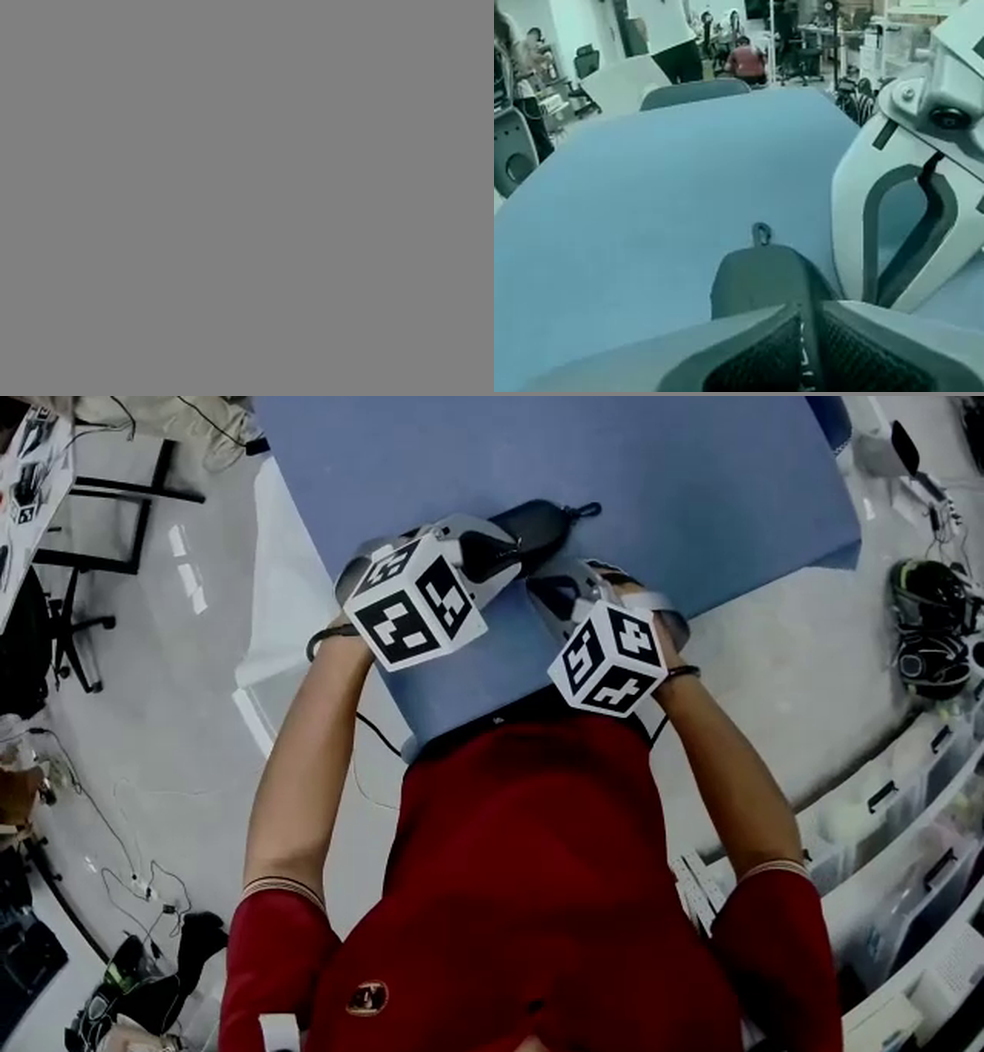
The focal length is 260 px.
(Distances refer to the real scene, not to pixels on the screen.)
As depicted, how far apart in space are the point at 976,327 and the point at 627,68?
1.197 metres

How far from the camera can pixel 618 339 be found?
0.192 metres

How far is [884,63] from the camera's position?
1990 mm

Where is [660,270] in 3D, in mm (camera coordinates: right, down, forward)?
(-73, 67, 241)

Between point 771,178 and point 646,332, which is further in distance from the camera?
point 771,178

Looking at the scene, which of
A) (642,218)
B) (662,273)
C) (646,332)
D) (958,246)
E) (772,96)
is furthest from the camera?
(772,96)

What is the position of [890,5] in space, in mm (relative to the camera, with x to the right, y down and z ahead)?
(1262, -1717, 1714)

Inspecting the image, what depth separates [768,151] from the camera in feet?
1.210

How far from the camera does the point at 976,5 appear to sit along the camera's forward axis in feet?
0.208

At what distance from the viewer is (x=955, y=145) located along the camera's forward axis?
0.319ft

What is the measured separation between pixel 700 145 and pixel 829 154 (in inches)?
8.09

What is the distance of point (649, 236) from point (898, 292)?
0.240 metres

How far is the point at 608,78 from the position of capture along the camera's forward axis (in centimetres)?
85.4

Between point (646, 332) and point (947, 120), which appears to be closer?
point (947, 120)

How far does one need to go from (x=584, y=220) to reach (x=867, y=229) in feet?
1.089

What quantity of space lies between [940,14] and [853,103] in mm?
889

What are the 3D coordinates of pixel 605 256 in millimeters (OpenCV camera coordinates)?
(-140, 63, 270)

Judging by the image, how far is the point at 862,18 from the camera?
2.943 m

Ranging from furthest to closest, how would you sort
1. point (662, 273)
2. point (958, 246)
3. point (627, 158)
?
point (627, 158) → point (662, 273) → point (958, 246)

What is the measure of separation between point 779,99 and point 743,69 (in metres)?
3.373

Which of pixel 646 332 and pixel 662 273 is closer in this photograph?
pixel 646 332

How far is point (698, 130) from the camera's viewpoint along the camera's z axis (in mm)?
474

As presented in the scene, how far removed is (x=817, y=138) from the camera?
370mm
